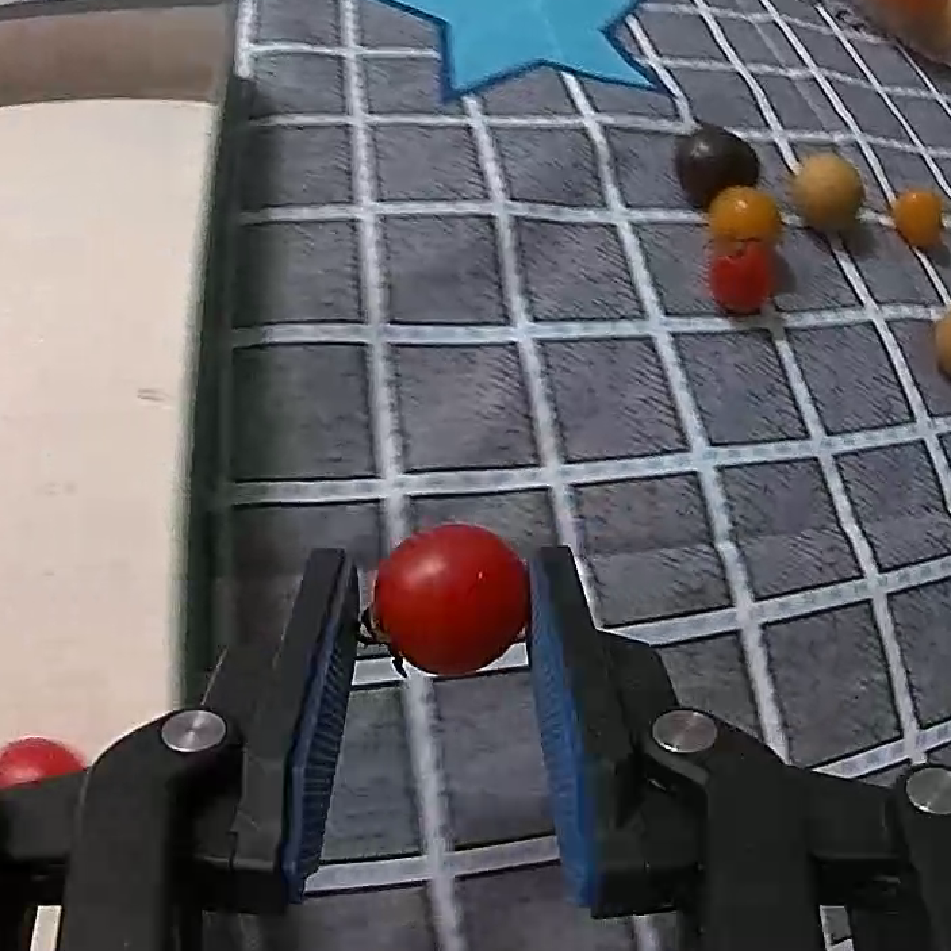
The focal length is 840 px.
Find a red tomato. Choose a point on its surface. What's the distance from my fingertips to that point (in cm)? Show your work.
Where the fingertips would meet: at (441, 575), depth ≈ 13.1 cm
Red tomato: at (451, 601), depth ≈ 11.1 cm
Forward = object depth − fingertip depth = 11.1 − 13.1 = -2.0 cm
Right of the fingertips ≈ 0.1 cm
Down from the fingertips ≈ -0.2 cm
Total distance = √(forward² + right² + down²) = √((-2.0)² + 0.1² + (-0.2)²) = 2.0 cm
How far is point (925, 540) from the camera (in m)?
0.197
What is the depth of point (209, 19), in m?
0.249
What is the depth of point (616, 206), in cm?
25.5
